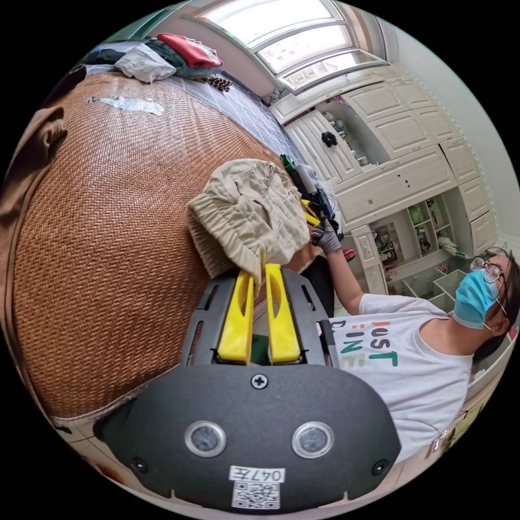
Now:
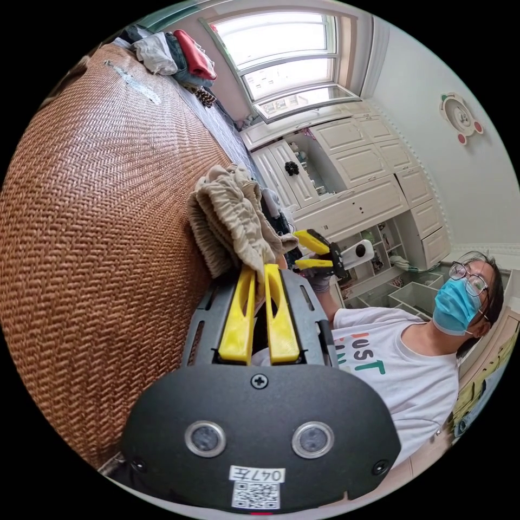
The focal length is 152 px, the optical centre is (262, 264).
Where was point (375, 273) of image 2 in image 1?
[422, 255]
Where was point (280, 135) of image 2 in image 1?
[311, 106]
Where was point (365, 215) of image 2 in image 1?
[411, 190]
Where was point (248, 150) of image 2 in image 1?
[281, 125]
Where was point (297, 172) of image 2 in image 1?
[335, 143]
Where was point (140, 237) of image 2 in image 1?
[152, 250]
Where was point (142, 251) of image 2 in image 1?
[154, 260]
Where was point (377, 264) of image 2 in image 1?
[425, 244]
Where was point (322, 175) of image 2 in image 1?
[363, 144]
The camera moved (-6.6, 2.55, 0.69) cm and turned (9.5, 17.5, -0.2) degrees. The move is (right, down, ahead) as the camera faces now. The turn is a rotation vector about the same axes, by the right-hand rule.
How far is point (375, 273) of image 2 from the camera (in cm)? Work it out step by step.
In image 1: (422, 255)
Lens distortion: too large to triangulate
Depth by eye ≈ 224.0 cm
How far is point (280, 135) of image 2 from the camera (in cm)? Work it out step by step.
In image 1: (311, 106)
Lens distortion: too large to triangulate
Depth by eye ≈ 177.0 cm
